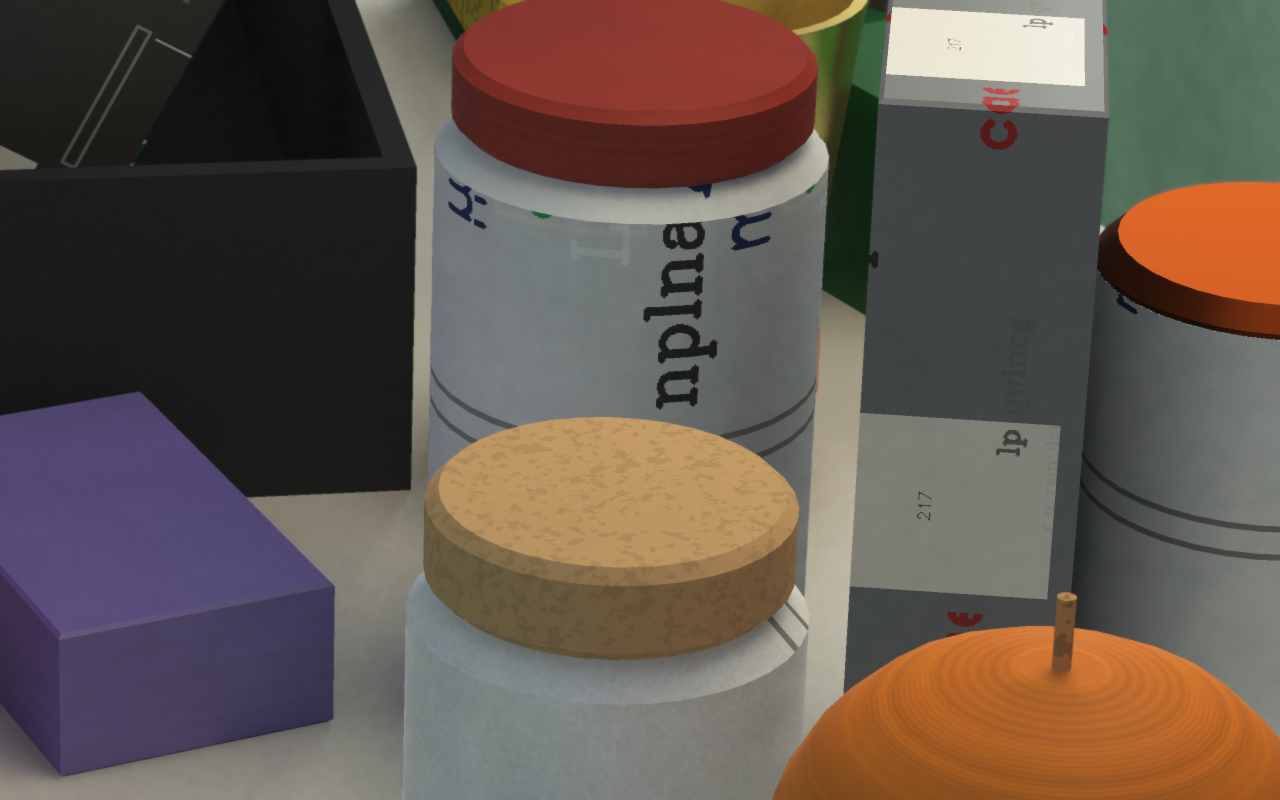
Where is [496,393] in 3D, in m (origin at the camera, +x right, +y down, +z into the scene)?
(-0.027, -0.001, 0.929)

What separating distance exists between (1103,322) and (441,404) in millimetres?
129

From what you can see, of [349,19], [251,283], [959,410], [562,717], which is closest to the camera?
[562,717]

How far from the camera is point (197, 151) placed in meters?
1.247

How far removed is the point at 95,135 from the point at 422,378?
99mm

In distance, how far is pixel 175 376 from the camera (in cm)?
106.0

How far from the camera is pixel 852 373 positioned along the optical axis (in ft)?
3.759

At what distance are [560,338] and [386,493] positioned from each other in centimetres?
17.0

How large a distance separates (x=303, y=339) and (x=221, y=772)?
5.11 inches

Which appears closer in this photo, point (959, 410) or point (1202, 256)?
point (959, 410)

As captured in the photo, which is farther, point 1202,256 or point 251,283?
point 251,283

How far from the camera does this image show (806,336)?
3.080ft

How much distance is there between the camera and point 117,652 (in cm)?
95.4

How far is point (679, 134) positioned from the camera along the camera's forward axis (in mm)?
902

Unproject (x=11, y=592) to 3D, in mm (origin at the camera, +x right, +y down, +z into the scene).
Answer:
(-121, 37, 967)

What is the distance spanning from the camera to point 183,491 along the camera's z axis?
3.299 feet

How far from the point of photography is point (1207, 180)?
121.52 inches

